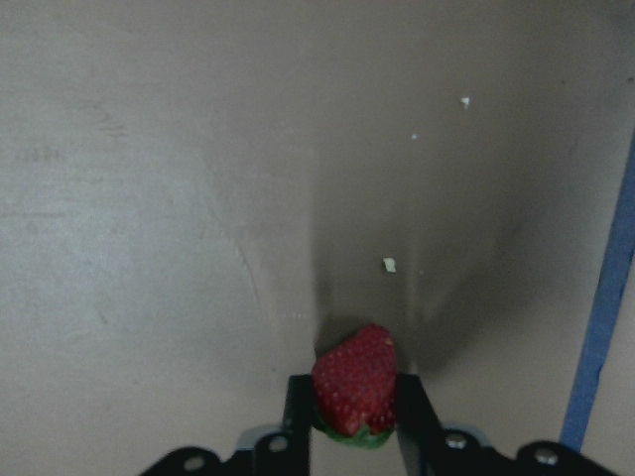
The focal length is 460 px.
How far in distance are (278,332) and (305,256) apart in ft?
0.099

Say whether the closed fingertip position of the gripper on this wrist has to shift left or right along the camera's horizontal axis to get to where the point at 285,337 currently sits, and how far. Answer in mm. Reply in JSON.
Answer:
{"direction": "left", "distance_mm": 24}

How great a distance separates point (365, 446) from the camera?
14.0 centimetres

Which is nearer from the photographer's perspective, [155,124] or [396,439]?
[155,124]

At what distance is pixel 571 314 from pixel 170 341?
14.1 cm

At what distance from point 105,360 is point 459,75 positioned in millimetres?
149

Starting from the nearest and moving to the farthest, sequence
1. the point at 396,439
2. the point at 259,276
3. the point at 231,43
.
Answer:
1. the point at 231,43
2. the point at 259,276
3. the point at 396,439

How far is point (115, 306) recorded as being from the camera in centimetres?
15.4

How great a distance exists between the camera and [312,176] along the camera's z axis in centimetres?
14.1

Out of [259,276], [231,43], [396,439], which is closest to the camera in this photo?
[231,43]

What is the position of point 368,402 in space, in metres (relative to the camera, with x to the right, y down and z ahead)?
(0.015, 0.048, 0.137)

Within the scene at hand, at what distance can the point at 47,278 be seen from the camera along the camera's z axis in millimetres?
149

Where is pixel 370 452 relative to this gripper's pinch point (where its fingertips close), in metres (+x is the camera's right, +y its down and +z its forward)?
(0.008, 0.026, 0.021)

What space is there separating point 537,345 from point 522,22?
10.9cm

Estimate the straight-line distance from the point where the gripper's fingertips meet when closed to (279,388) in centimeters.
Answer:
2.8

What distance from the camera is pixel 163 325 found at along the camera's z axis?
0.516 ft

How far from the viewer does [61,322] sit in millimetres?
155

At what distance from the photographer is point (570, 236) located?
151mm

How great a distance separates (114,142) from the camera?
13.5cm

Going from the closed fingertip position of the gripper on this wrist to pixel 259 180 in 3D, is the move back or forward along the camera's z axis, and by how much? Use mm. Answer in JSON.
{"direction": "back", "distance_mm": 20}

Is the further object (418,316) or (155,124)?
(418,316)

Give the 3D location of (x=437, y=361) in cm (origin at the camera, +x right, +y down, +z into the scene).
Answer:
(4.3, 4.4, 16.7)

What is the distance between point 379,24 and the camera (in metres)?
0.126

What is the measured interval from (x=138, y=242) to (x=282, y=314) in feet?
0.172

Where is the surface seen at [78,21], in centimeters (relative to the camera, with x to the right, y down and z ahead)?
(-6.4, -5.8, 12.3)

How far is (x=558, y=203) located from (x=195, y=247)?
117mm

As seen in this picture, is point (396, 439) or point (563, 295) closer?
point (563, 295)
